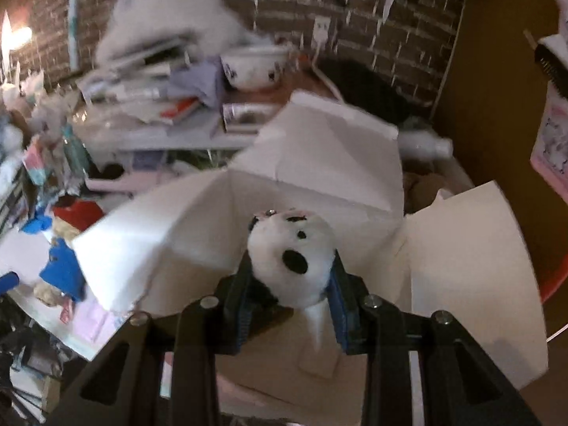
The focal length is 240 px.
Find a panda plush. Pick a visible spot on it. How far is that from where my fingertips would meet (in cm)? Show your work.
Where the fingertips would meet: at (293, 260), depth ≈ 12.9 cm
Panda plush: at (290, 245), depth ≈ 10.3 cm
Forward = object depth - fingertip depth = 10.3 - 12.9 = -2.6 cm
Right of the fingertips ≈ -0.1 cm
Down from the fingertips ≈ -1.4 cm
Distance = √(forward² + right² + down²) = √((-2.6)² + (-0.1)² + (-1.4)²) = 3.0 cm
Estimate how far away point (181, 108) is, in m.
0.357
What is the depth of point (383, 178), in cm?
19.4
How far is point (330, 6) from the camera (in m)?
0.455
